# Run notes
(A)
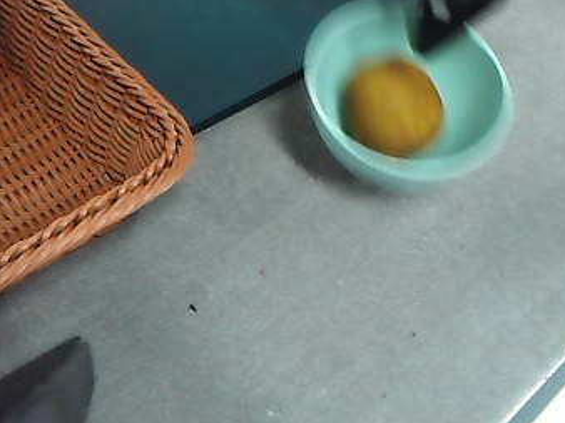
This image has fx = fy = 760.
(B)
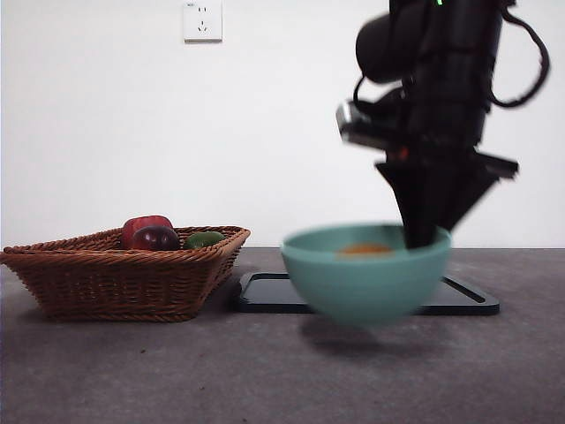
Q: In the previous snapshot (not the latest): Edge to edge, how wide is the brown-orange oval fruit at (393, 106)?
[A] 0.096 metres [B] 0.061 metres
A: [B]
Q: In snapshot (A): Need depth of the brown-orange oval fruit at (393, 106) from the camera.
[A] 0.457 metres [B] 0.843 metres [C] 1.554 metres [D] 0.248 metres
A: [A]
